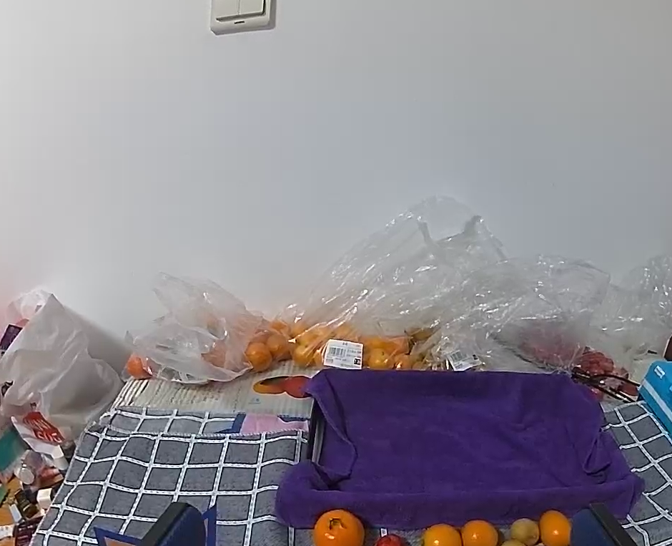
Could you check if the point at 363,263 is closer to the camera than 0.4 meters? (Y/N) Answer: N.
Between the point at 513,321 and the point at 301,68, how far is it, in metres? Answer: ~0.444 meters.
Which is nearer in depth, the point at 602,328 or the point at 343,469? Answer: The point at 343,469.
